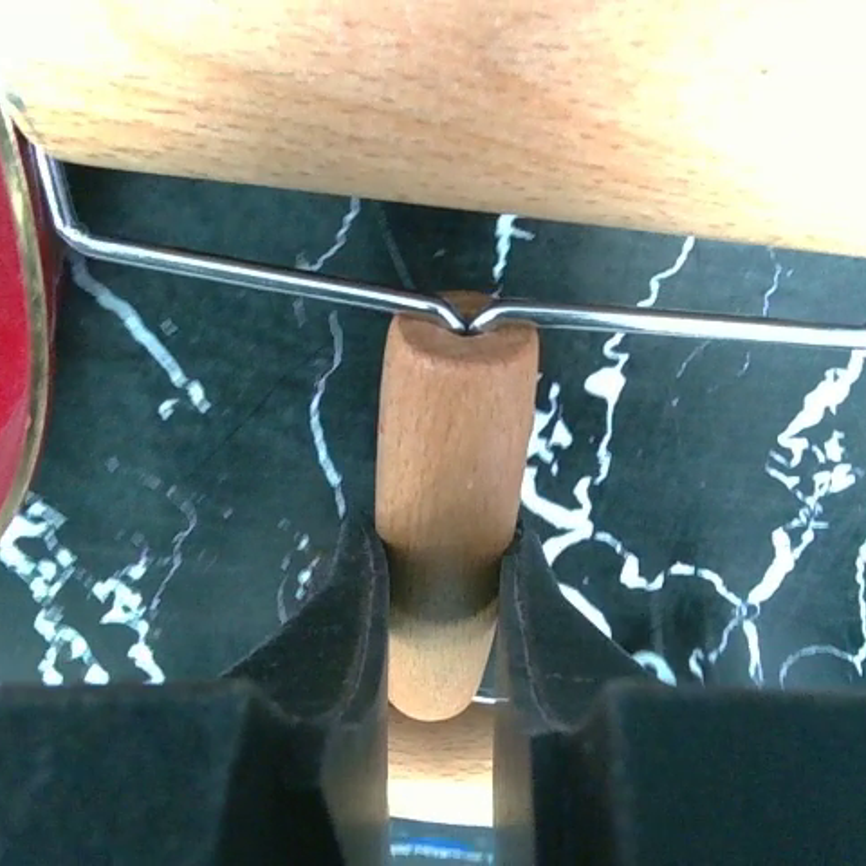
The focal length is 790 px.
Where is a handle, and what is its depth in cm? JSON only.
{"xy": [457, 379], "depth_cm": 10.3}
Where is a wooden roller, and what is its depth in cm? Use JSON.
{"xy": [807, 125], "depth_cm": 7.8}
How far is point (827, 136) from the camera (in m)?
0.08
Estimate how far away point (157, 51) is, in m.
0.07
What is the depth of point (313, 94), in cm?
7.8
